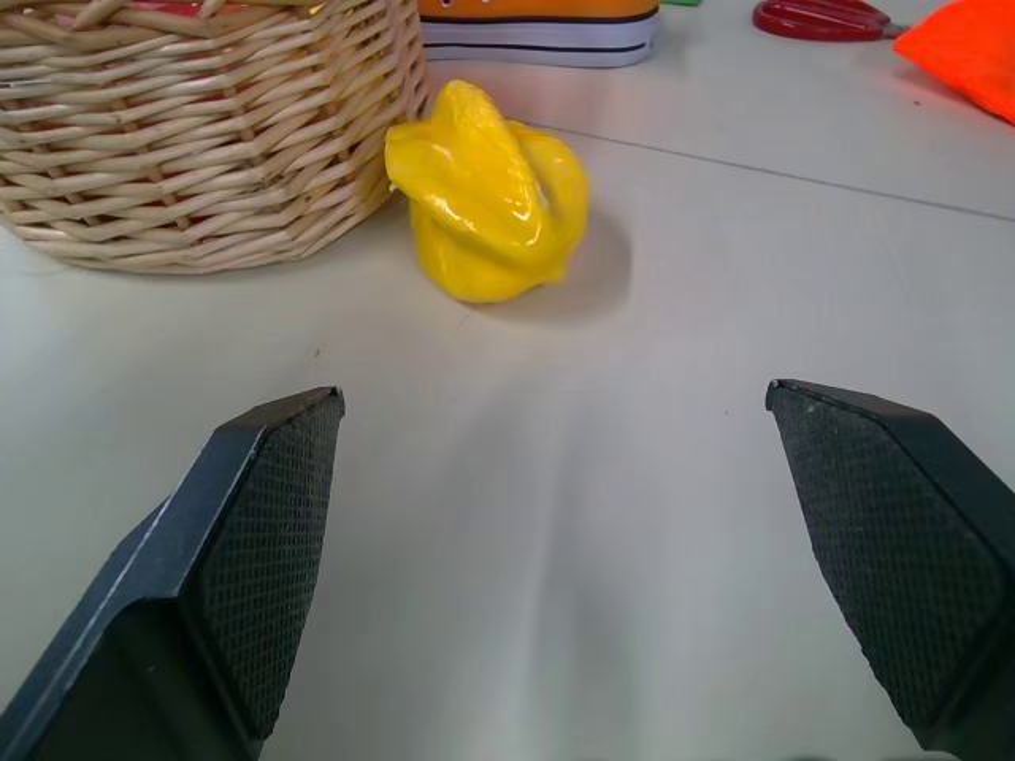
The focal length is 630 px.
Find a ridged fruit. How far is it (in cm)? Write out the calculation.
Position in the image: (484, 191)
Endpoints: (450, 81), (530, 289)
Apparent size = √((530 - 450)² + (289 - 81)²) = 223 px
True size ≈ 7.9 cm
Depth = focal length · true size / apparent size = 630 · 7.9 / 223 = 22.3 cm
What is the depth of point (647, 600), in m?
0.16
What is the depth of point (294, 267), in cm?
24.9
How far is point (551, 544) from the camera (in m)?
0.17
